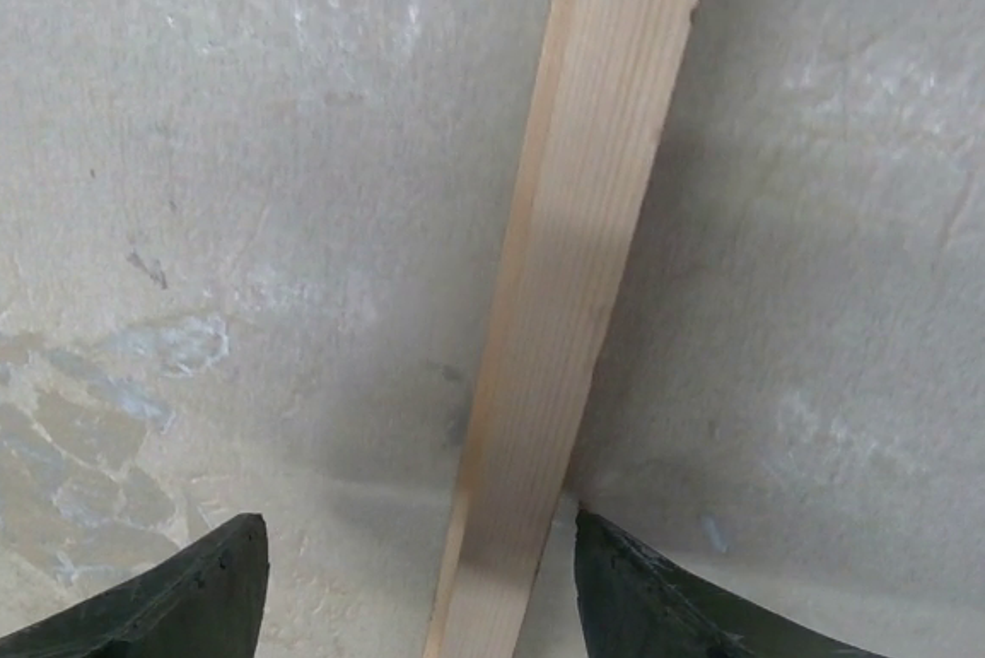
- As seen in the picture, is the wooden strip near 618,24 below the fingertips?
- no
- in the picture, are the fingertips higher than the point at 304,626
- yes
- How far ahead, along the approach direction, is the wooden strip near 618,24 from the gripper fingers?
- about 20 mm
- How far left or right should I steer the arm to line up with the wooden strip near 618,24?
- right 27 mm
